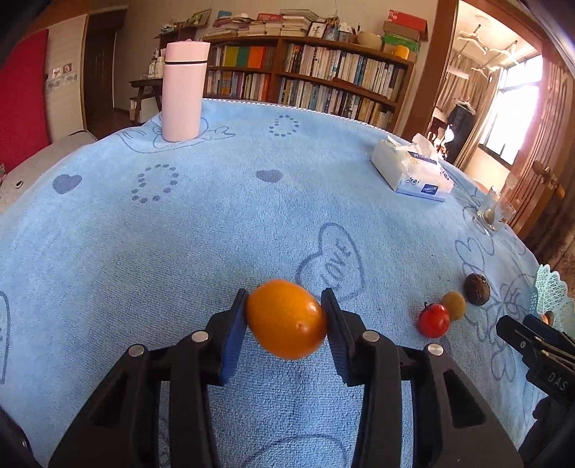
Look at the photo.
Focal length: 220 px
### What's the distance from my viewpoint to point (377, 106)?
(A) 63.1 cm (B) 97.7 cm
B

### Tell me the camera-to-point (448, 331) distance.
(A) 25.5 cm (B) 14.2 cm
B

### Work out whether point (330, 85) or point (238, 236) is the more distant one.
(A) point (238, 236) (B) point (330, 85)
B

